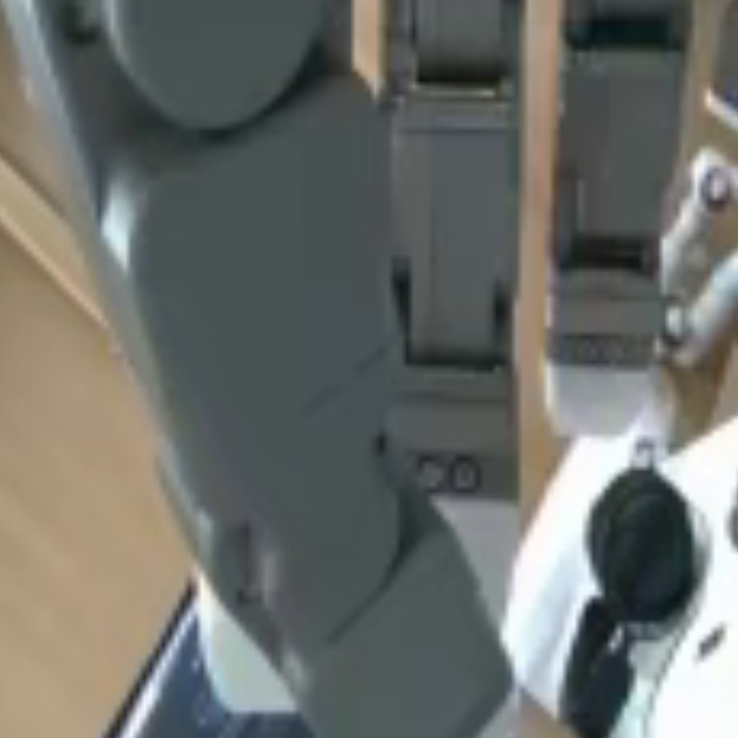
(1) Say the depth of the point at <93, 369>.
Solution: 8.6 ft.
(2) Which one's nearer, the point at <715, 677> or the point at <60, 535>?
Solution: The point at <715, 677>.
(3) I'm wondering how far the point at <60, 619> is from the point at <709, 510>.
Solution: 6.7 ft.
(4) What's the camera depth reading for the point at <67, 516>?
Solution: 8.4 ft.
